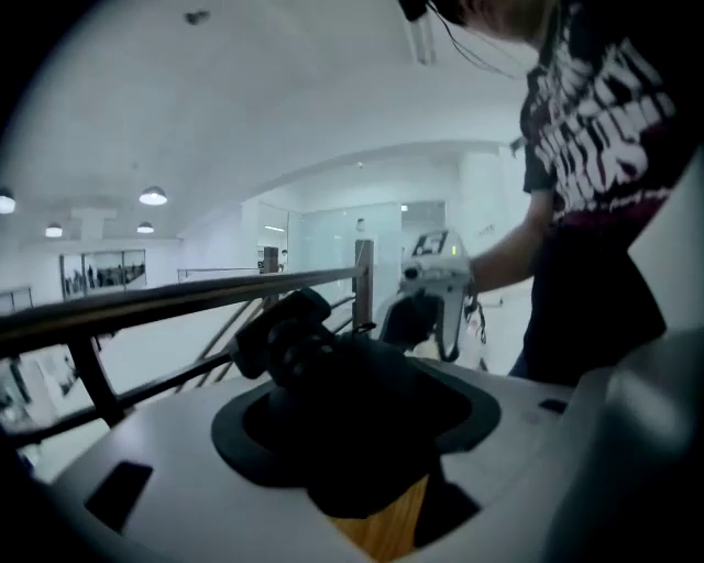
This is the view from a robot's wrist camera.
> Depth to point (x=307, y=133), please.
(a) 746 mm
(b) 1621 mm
b
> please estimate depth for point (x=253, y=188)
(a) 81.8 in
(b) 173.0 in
a
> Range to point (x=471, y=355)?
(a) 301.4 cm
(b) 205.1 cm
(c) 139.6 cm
c
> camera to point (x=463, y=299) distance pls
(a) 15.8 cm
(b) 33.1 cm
a
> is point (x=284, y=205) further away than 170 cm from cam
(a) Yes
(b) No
a
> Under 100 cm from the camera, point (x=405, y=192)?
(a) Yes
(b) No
b
